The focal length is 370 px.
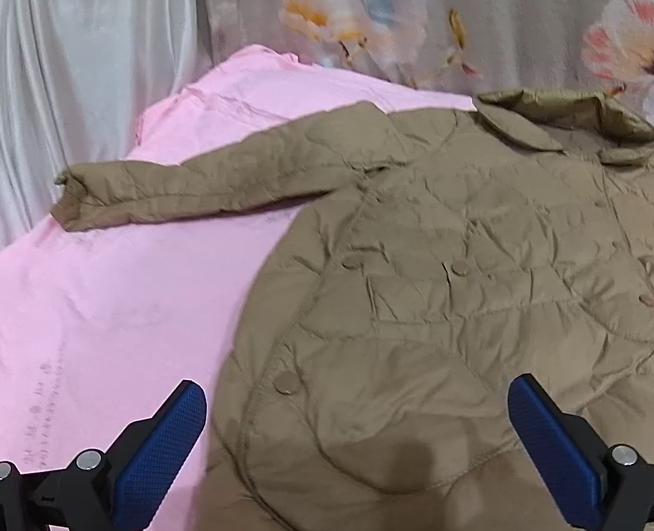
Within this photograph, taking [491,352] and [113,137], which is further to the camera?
[113,137]

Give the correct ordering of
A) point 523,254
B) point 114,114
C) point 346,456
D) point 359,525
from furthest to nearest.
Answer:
point 114,114 → point 523,254 → point 346,456 → point 359,525

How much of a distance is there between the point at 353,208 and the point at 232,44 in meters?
0.549

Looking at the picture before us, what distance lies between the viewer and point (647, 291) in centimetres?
19.1

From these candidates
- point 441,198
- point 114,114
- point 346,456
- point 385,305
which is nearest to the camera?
point 346,456

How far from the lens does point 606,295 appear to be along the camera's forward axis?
0.193 meters

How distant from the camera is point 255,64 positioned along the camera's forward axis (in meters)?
0.594

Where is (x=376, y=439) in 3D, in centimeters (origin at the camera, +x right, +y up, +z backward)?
(2.0, -7.5, -14.6)

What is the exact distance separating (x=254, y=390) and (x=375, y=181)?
0.220 m

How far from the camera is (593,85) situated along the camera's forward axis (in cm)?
43.4

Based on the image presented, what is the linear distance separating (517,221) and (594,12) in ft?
1.394

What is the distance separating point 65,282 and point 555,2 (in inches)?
27.85

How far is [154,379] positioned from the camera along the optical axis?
0.659 feet

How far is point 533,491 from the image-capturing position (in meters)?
0.107

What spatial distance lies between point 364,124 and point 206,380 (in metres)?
0.318

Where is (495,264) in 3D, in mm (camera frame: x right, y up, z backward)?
(116, 1, -237)

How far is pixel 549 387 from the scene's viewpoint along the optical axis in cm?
15.4

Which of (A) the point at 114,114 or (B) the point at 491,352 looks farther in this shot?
(A) the point at 114,114

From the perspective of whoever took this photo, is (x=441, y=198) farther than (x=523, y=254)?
Yes

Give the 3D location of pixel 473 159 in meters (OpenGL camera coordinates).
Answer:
(0.154, 0.113, -0.361)

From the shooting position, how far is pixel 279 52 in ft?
2.131

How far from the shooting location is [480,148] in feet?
1.247

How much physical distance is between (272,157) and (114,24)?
1.140 ft
